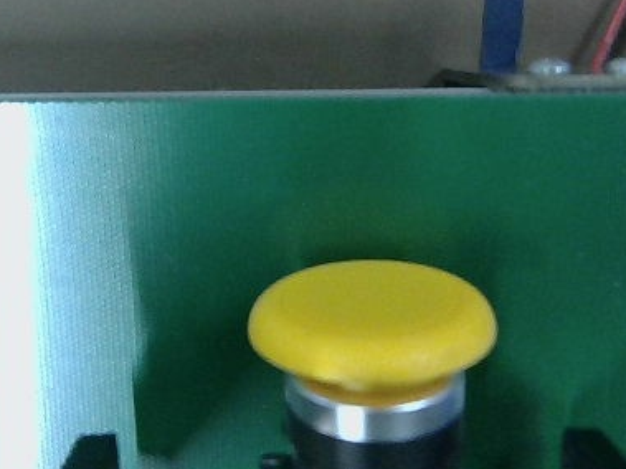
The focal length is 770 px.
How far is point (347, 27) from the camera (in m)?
0.205
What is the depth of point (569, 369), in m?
0.143
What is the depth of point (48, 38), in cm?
21.1
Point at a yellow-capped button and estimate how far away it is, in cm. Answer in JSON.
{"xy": [369, 329], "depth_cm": 12.0}
